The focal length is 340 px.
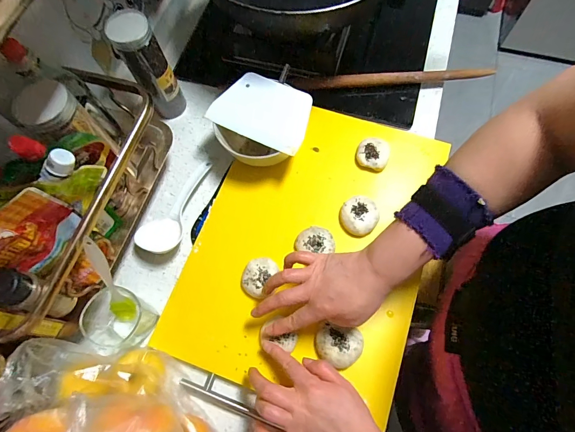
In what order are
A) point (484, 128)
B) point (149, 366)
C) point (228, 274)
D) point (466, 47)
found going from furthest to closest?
point (466, 47) > point (228, 274) > point (149, 366) > point (484, 128)

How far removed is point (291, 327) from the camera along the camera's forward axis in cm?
42.3

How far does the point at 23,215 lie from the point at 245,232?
0.269m

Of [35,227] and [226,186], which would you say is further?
[226,186]

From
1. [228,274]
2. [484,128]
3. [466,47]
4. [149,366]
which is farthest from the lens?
[466,47]

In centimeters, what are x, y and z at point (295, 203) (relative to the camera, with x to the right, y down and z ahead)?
(1.3, -2.0, 53.0)

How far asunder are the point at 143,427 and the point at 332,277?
0.799ft

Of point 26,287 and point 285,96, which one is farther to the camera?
point 285,96

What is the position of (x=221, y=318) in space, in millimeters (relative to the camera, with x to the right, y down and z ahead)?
(-91, 142, 473)

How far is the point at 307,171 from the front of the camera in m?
0.547

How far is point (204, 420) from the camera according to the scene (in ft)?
1.418

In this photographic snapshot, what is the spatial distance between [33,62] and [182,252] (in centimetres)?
29.7

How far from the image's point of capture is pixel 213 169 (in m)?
0.575

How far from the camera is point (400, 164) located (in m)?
0.543

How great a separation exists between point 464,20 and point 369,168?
165.8 cm

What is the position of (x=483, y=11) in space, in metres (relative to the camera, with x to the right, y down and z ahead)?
(0.952, -0.997, 1.660)

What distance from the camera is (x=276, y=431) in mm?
378

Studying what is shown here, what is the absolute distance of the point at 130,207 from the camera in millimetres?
491

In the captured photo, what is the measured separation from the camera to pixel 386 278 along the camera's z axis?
37.8 cm

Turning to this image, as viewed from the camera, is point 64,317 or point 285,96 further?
point 285,96

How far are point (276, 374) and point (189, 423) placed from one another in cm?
11.7

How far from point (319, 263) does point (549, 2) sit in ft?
5.825

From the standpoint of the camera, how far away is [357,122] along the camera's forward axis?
0.574 m
